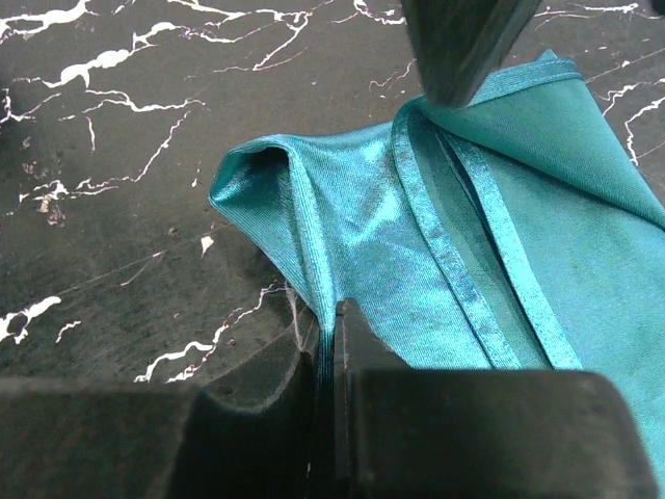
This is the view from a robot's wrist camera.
Operator: Hey, which is nearer the camera, point column 41, row 307 or point column 657, row 67?
A: point column 657, row 67
B: point column 41, row 307
Robot: B
Operator: Hey, which is nearer the camera, point column 634, row 123 or point column 576, row 274?
A: point column 576, row 274
B: point column 634, row 123
Robot: A
Operator: Where along the depth axis is point column 73, row 215, counting from the camera?
A: 0.740 m
B: 0.081 m
C: 0.354 m
D: 0.169 m
Robot: D
Operator: From where this photo was taken, how far away is point column 237, row 274?
A: 0.074 m
B: 0.161 m
C: 0.050 m
D: 0.109 m
Robot: B
